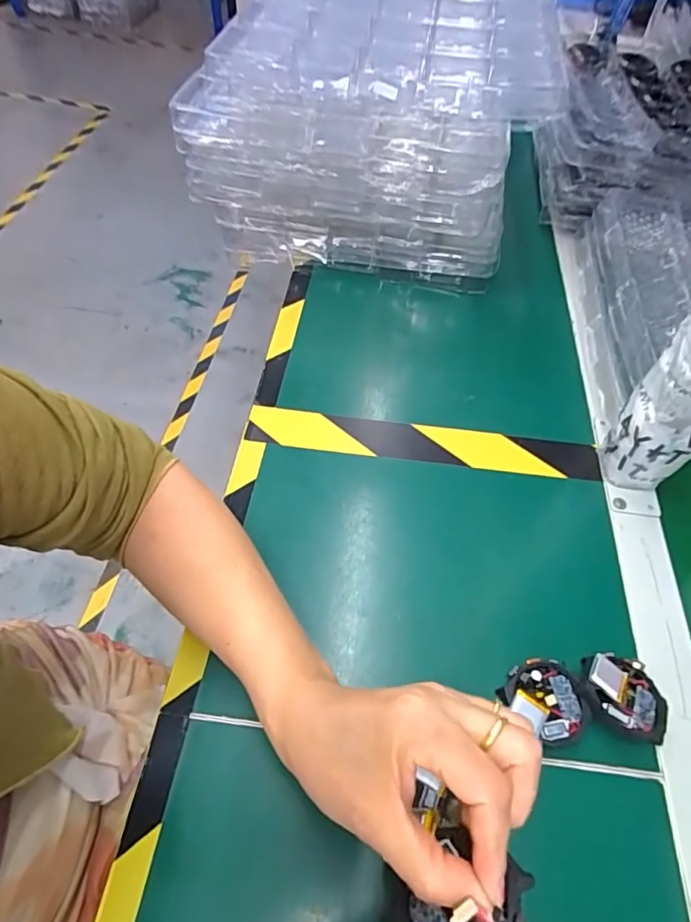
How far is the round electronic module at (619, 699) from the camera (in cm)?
30.9
